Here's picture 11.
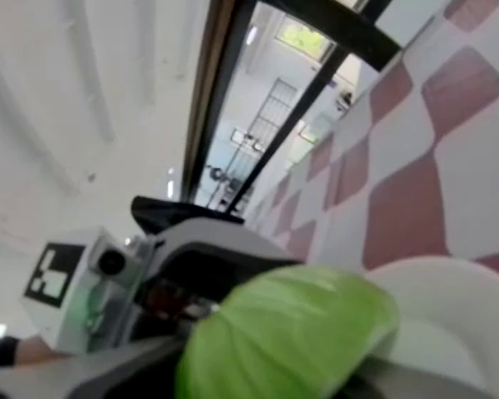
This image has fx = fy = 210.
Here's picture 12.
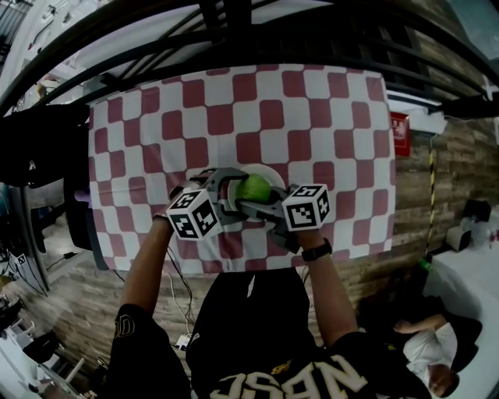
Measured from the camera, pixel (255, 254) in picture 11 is 11.8 cm away.
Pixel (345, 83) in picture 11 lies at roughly 743.5 cm from the camera.
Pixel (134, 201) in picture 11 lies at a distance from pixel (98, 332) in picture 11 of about 75.1 cm.
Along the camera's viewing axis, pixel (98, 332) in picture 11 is 10.5 cm out.
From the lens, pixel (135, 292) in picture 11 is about 12.9 cm away.
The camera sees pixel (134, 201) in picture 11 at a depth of 76.7 cm.
